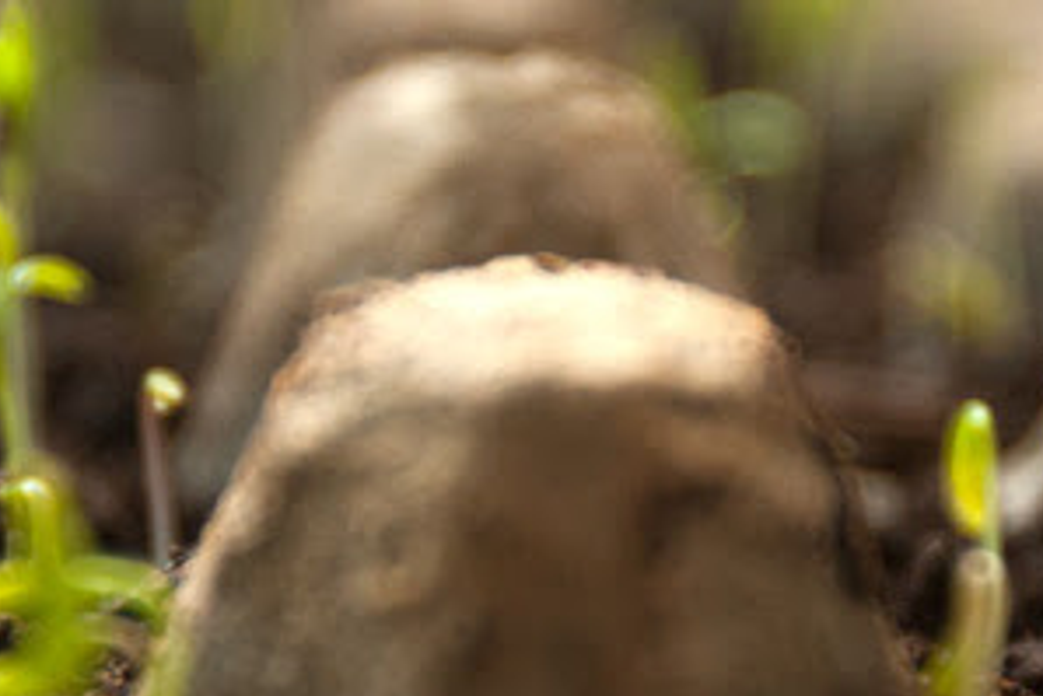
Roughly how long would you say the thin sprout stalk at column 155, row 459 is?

1.1 cm

